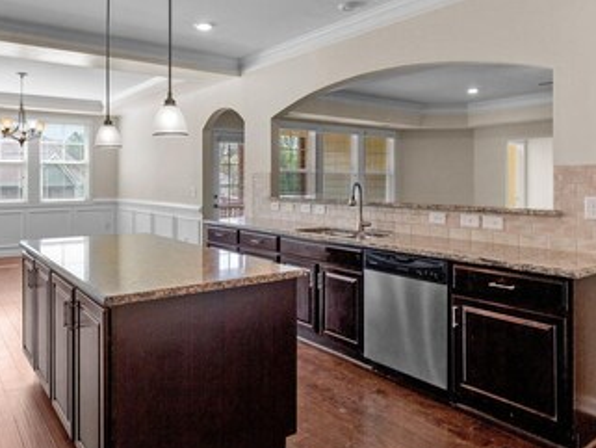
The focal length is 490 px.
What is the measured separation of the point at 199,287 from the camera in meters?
1.98

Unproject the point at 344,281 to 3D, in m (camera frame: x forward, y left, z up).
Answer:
(3.61, -0.29, -0.39)

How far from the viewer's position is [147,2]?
139 inches

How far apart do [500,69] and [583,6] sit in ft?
10.3

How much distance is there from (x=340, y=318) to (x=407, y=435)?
1.06 m

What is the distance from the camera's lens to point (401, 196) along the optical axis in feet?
29.7

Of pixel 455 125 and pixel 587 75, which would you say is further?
pixel 455 125

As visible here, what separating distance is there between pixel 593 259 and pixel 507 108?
5823mm

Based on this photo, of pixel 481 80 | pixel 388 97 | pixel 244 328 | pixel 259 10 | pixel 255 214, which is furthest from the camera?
pixel 388 97

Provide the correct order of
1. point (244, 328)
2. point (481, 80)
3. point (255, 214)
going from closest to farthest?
point (244, 328), point (255, 214), point (481, 80)

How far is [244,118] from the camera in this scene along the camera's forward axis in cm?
550

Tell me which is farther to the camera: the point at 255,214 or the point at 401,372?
the point at 255,214

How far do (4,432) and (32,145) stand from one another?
6521mm

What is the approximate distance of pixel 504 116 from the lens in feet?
26.8

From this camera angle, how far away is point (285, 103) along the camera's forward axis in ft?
16.3

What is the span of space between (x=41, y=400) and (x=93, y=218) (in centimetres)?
618

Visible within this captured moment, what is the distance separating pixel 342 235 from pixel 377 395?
4.27 feet

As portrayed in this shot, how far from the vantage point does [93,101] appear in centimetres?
786

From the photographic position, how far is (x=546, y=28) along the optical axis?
10.1 feet

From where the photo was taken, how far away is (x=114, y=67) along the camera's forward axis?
482 cm

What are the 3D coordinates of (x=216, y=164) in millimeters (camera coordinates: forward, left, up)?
(6578, 1159, 828)

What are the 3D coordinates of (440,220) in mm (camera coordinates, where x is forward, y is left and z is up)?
(3748, -991, 46)

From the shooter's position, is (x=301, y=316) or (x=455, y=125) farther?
(x=455, y=125)
